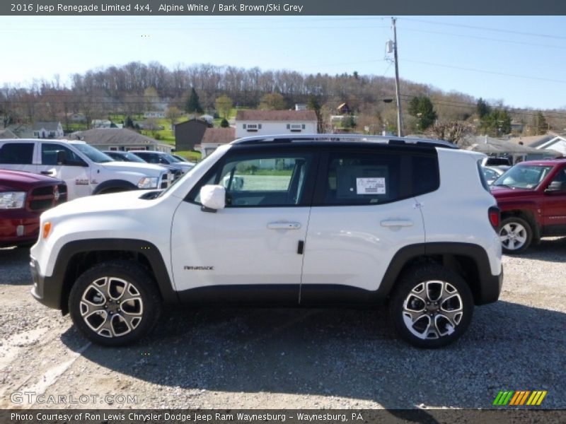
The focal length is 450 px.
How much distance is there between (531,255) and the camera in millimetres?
8031

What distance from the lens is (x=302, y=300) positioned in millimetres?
3959

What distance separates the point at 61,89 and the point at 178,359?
3710 centimetres

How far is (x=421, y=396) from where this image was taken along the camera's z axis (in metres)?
3.29

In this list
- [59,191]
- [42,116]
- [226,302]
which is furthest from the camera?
[42,116]

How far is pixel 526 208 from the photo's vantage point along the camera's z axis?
7.94 meters

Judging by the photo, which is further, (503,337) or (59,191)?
(59,191)

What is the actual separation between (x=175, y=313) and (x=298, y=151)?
2.20 meters

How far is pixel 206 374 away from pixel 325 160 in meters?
2.06

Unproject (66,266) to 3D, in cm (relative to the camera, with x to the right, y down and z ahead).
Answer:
(-187, 47, 391)

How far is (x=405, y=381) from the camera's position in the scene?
3.49 metres

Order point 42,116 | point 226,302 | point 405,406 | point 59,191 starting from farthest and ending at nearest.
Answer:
point 42,116
point 59,191
point 226,302
point 405,406

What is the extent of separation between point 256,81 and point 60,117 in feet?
67.3

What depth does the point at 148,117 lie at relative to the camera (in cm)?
7394

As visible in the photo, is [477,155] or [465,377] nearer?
[465,377]

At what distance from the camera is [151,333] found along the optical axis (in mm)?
4246

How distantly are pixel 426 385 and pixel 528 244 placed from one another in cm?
560

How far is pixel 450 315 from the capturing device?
3.97 meters

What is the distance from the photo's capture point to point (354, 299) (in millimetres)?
3945

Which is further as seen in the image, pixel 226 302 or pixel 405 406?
pixel 226 302

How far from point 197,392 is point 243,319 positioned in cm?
134

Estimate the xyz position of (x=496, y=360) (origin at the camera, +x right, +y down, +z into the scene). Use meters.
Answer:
(1.81, 1.25, 3.83)

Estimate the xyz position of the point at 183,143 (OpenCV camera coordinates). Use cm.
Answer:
(-1711, -1175, 7794)
